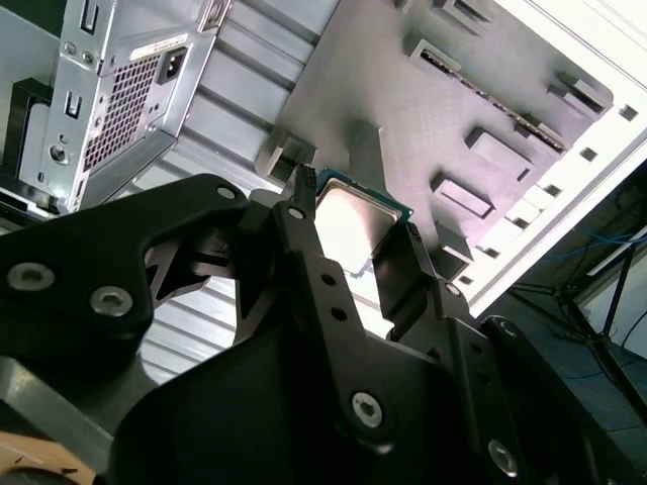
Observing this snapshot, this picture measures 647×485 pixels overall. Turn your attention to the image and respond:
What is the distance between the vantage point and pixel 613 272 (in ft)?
4.001

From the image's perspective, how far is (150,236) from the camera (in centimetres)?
8.2

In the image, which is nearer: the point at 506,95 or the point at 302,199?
the point at 302,199

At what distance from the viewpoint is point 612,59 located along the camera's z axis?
0.969ft

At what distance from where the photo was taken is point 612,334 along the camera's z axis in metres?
1.372

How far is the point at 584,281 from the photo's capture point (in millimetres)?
1292

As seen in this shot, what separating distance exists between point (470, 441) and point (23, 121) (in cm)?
20.9

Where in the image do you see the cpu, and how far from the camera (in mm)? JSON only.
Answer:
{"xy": [354, 218], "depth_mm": 145}

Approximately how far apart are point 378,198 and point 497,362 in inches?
2.56

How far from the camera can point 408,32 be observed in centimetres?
29.0

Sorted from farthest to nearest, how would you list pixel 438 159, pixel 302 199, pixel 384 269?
pixel 438 159, pixel 384 269, pixel 302 199

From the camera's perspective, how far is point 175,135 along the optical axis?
0.341 metres

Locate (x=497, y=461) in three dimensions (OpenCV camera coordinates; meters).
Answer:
(0.029, 0.036, 0.065)

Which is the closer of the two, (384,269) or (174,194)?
(174,194)

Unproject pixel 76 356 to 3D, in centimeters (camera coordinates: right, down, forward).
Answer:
(-3.9, 1.8, 6.2)

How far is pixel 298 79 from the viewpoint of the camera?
318 millimetres

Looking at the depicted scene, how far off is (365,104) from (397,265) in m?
0.215

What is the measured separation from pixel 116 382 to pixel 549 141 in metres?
0.329
